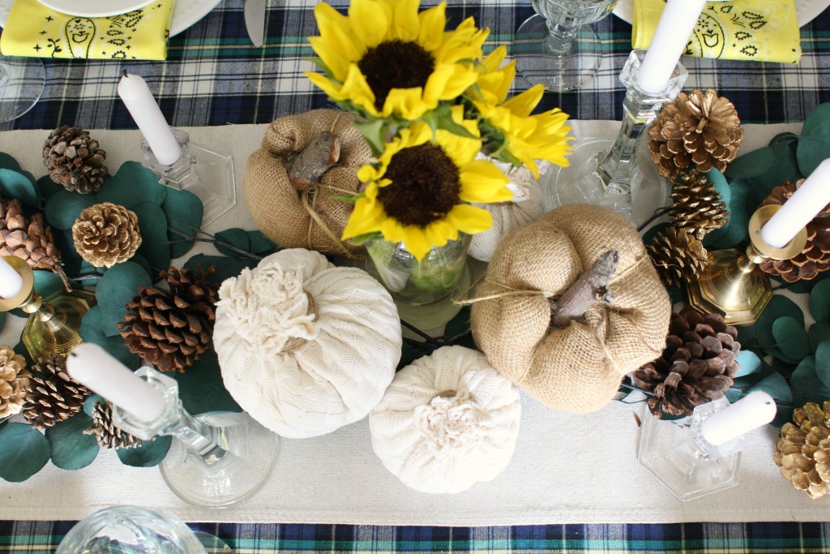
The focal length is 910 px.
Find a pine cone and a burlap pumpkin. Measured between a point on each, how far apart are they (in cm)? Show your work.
Pine cone: at (690, 364), depth ≈ 80.2 cm
Burlap pumpkin: at (575, 345), depth ≈ 73.3 cm
Gap in the image plane ≈ 11.7 cm
Depth gap = 80.2 - 73.3 = 6.9 cm
Total distance = sqrt(gap in the image plane^2 + depth gap^2) = sqrt(11.7^2 + 6.9^2) = 13.6 cm
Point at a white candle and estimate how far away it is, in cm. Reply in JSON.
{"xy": [114, 382], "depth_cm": 65.5}
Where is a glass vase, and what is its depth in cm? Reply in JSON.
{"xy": [421, 272], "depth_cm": 79.8}
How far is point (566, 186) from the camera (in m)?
0.936
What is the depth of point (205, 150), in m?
0.979
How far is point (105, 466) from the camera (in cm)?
87.0
